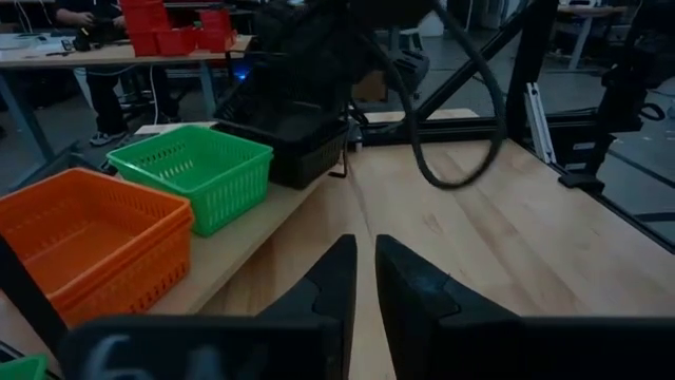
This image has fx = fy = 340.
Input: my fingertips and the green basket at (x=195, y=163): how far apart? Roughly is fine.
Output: about 40 centimetres
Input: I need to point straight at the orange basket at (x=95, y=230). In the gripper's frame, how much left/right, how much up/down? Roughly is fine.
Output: 25 centimetres to the left; 9 centimetres down
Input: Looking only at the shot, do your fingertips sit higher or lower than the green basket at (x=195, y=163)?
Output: lower
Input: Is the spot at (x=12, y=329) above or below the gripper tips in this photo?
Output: below
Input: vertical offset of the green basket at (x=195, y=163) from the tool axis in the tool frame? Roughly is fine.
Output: 6 centimetres down
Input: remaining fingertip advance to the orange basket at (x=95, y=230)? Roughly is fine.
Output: about 20 centimetres
